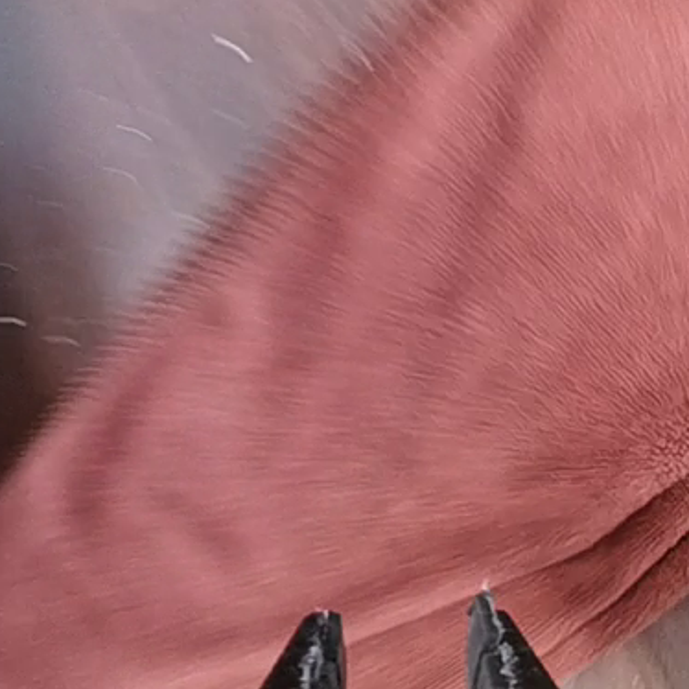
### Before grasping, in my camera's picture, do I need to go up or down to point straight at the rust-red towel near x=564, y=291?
Up.

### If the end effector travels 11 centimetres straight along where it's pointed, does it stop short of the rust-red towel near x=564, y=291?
No.

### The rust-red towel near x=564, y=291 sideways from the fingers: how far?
4.0 centimetres to the right.

